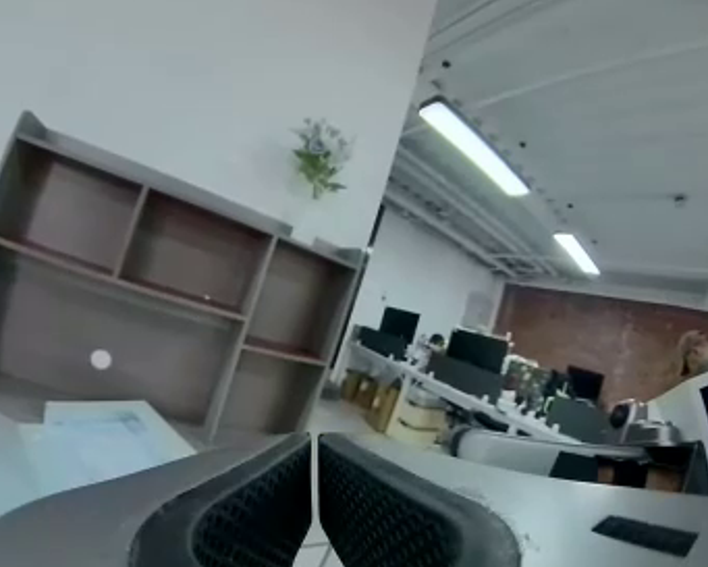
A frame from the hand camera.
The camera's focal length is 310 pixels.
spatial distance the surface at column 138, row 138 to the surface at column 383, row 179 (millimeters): 750
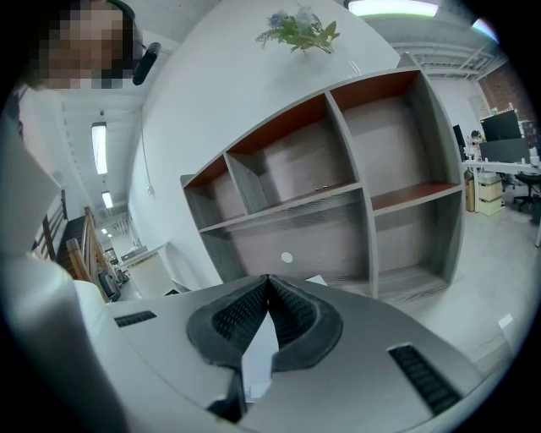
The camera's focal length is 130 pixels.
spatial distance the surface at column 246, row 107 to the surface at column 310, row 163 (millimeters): 340
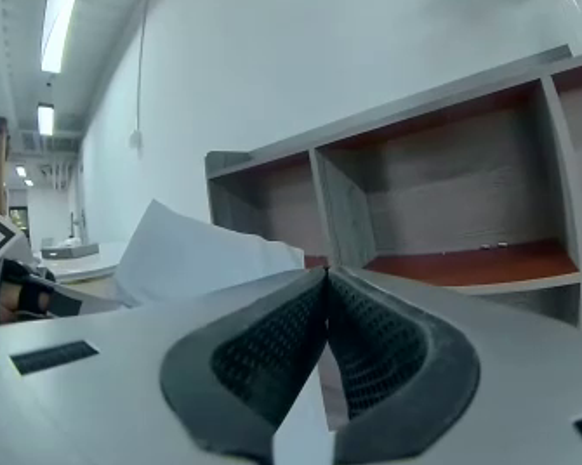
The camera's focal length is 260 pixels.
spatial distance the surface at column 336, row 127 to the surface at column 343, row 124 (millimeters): 17
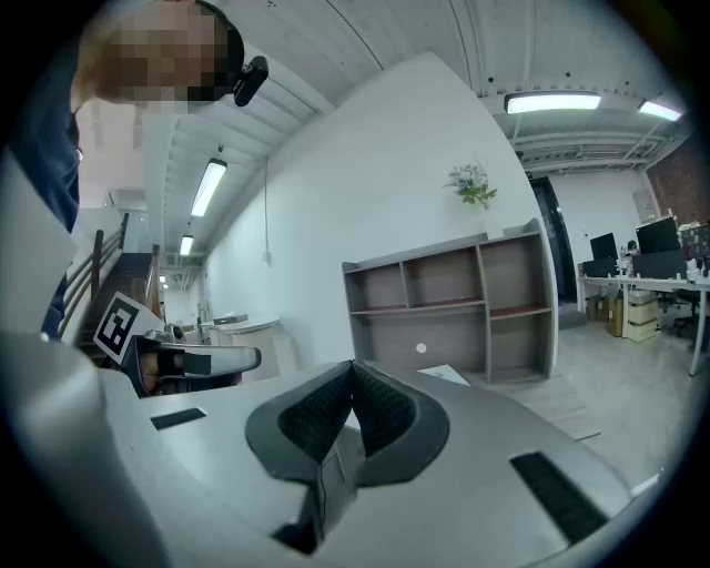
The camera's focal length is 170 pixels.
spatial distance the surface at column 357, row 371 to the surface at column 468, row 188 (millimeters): 694
